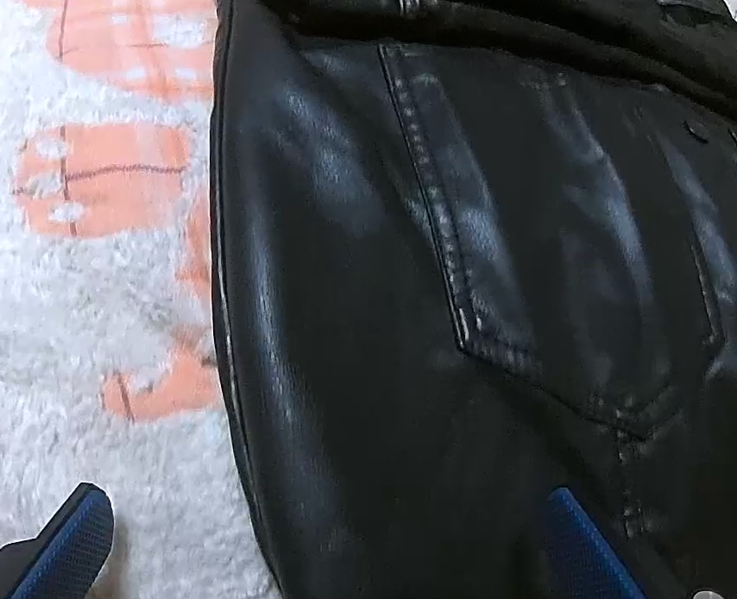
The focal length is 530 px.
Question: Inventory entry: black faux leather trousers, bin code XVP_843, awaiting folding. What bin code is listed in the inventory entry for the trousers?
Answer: The listed bin code is XVP_843.

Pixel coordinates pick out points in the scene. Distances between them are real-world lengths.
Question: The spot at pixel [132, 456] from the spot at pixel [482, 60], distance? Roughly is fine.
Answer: Close to 20 centimeters.

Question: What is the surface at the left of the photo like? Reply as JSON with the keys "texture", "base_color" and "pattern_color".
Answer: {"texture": "fluffy", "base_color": "white", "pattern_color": "orange"}

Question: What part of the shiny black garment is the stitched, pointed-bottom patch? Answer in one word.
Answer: Pocket

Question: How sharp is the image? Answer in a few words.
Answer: Somewhat soft and slightly grainy.

